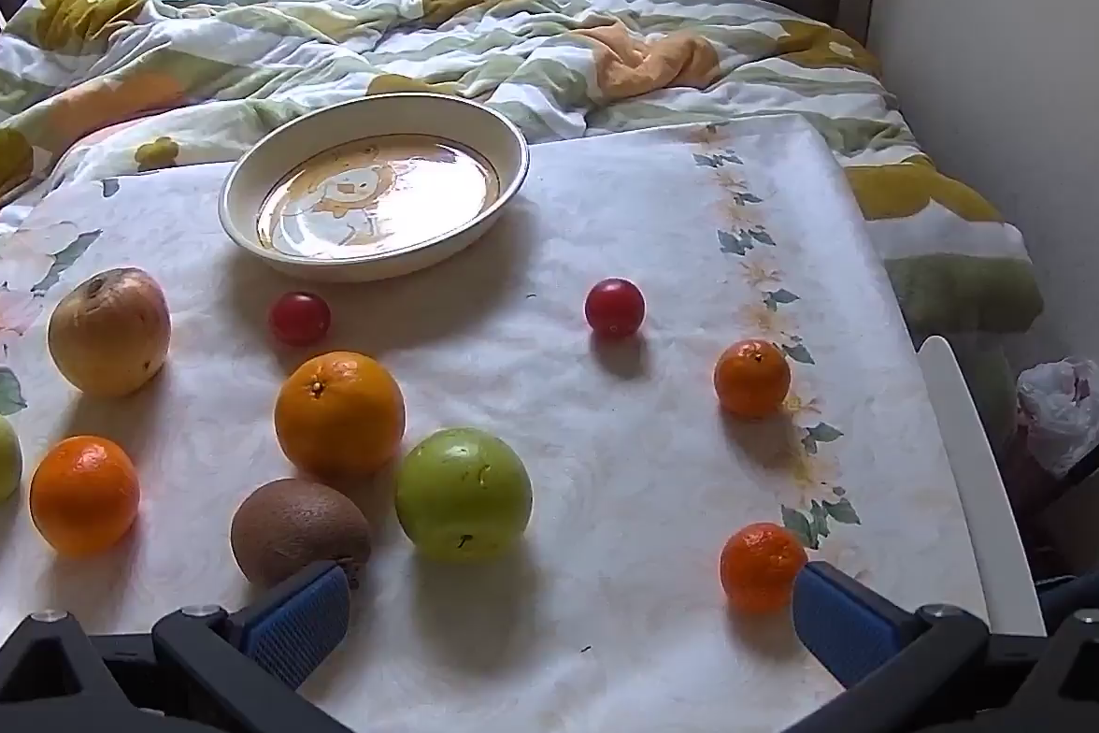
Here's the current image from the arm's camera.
If the brown kiwi at pixel (300, 530) were mistakenly moved to exactly where the small mandarin at pixel (761, 566) is, would it shift to the left or right? -> right
A person stands in front of the camera, facing it. Which of their hands, left or right, is farther from the small mandarin at pixel (761, 566)? -> right
Which side edge of the frame is the cream shallow bowl at pixel (378, 188) farthest from: right or left? -> right
